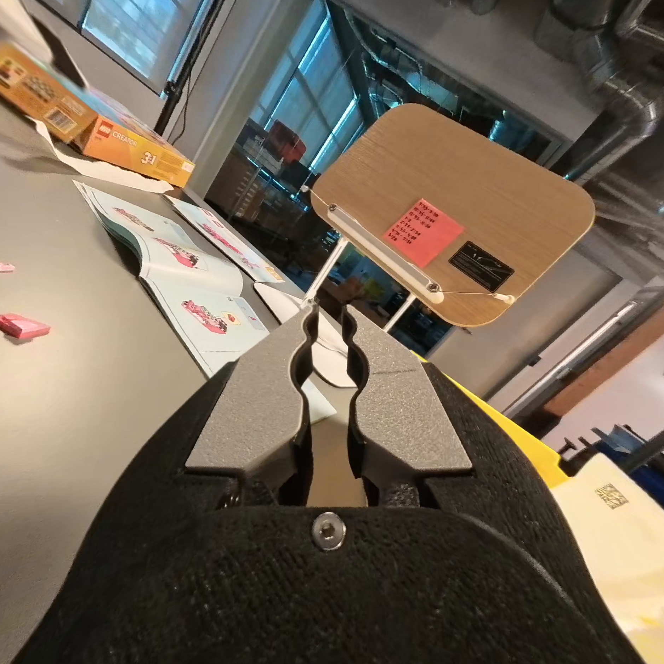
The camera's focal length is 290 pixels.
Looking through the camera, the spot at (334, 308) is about 3.1 metres away.
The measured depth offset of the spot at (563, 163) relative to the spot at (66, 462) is 2.6 metres.
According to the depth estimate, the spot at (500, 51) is 2.3 metres from the camera.
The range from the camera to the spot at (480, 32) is 2.3 metres.
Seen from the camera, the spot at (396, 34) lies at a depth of 2.5 metres.
